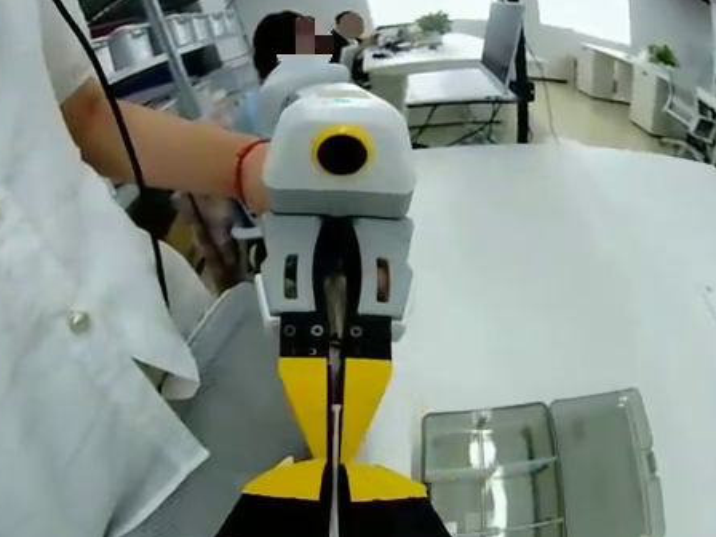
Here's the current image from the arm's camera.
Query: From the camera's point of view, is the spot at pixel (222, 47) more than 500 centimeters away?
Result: No.
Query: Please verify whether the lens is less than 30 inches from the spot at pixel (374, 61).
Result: No.
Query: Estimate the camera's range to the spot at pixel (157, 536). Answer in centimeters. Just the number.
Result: 14.6
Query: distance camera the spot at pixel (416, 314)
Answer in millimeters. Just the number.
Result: 406
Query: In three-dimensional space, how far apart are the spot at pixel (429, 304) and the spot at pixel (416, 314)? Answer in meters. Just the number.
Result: 0.022
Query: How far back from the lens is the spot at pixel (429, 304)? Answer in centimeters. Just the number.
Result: 41.4
